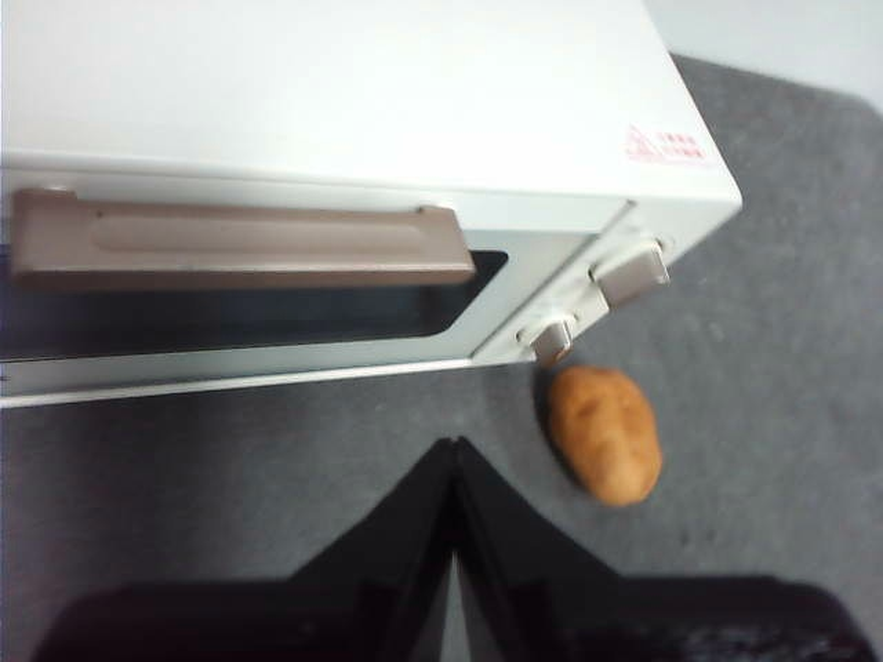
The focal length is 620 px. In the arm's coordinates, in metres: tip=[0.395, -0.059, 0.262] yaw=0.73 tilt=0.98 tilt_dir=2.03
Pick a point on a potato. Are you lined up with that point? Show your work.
Potato: pixel (603, 432)
Where the gripper would land if lowered straight down: (272, 640)
Offset right in the image ~ 0.180 m
Offset up in the image ~ 0.120 m
Image right, in the arm's axes = (cos(yaw), sin(yaw)) = (cos(0.73), sin(0.73)) = (0.745, 0.667)
Image up, in the arm's axes = (-sin(yaw), cos(yaw)) = (-0.667, 0.745)
Move = offset right * image right + offset up * image up = 0.180 * (0.745, 0.667) + 0.120 * (-0.667, 0.745) = (0.054, 0.209) m
Goal = tip + move = (0.395, -0.059) + (0.054, 0.209) = (0.449, 0.150) m
Distance to move = sqrt(0.054**2 + 0.209**2) = 0.216 m
Lined up (within 0.02 m)? 0.216 >= 0.02, so no
